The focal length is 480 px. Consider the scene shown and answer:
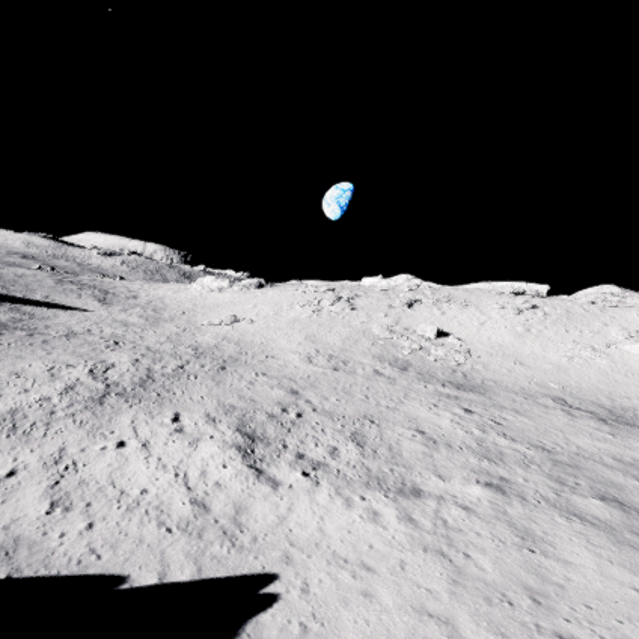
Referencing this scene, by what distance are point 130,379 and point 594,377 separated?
1404 inches

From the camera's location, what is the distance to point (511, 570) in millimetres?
13071

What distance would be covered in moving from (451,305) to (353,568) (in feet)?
152

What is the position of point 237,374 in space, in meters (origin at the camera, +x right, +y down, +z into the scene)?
(-5.38, 3.57, 32.04)

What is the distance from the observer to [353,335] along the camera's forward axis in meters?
48.2

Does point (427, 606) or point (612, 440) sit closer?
point (427, 606)

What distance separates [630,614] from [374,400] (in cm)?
1817

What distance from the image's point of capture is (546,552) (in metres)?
13.9

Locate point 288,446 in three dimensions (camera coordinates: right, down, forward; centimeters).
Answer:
(-133, 549, 2137)

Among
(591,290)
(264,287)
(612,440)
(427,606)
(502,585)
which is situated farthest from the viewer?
(264,287)

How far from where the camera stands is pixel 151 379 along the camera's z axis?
2878 centimetres

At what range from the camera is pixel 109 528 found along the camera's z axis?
14337 millimetres

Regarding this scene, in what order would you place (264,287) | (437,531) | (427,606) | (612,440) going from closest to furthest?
(427,606), (437,531), (612,440), (264,287)

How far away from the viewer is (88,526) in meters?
14.3

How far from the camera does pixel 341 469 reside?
19384 millimetres

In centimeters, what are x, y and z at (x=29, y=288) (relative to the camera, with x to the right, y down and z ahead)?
(-3421, -370, 5712)

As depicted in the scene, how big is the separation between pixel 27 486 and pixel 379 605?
11.9 m

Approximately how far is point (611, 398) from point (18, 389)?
38.2m

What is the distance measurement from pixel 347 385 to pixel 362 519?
16.4 meters

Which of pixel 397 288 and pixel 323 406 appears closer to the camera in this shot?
pixel 323 406

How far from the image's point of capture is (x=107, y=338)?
4025 cm

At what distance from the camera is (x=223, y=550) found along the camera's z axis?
13.7 metres
